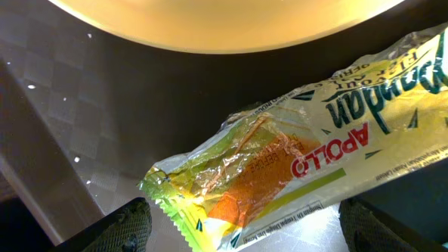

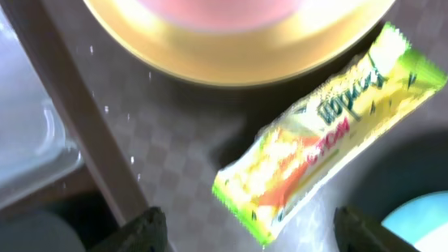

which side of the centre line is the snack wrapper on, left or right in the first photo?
Right.
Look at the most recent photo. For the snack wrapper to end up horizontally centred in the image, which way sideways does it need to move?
Left.
